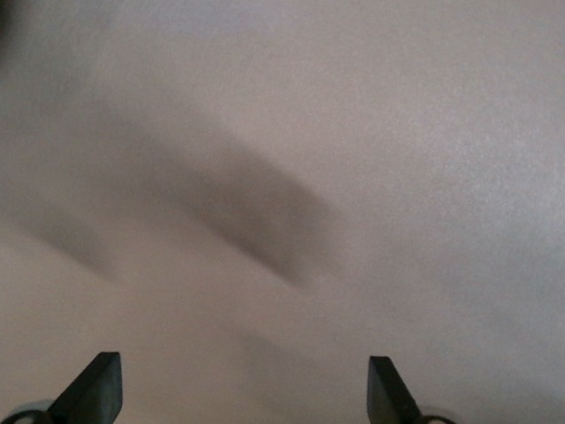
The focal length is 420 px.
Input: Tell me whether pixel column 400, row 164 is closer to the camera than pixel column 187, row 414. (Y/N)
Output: Y.
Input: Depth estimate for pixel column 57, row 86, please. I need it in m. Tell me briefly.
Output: The depth of pixel column 57, row 86 is 0.177 metres.
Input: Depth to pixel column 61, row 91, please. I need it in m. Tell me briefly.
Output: Measured from the camera, pixel column 61, row 91 is 0.178 metres away.
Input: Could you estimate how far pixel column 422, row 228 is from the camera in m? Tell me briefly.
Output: From where the picture was taken, pixel column 422, row 228 is about 0.192 metres away.
